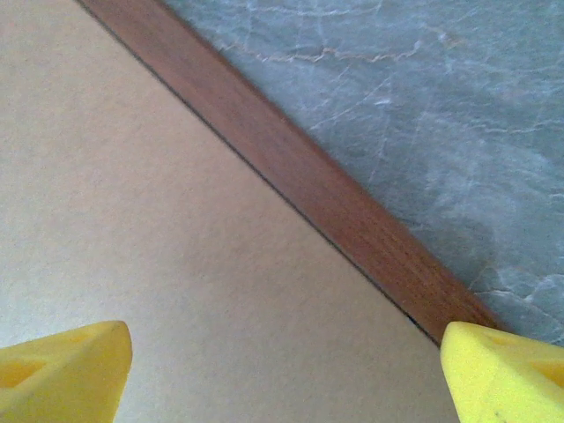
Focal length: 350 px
[request] How far is the spot at <513, 231> from where the picture was taken in centimeters? Tell me briefly.
[reply] 9.9cm.
[request] What depth does the camera see the spot at <293, 325> at in centimeters? Tell me briefly.
[reply] It's roughly 11.9cm from the lens.
[request] Which is closest to the camera between the spot at <25, 325> and the spot at <150, 82>? Tell me briefly.
[reply] Pretty sure it's the spot at <150, 82>.
[request] Taking depth into account, what's the distance between the spot at <25, 325> and the spot at <293, 325> in centimeters? Tell me briefly.
[reply] About 11.8cm, straight-line.
[request] From where this photo was taken, how far away is the spot at <293, 63> in centimeters? Tell me briefly.
[reply] 10.3cm from the camera.
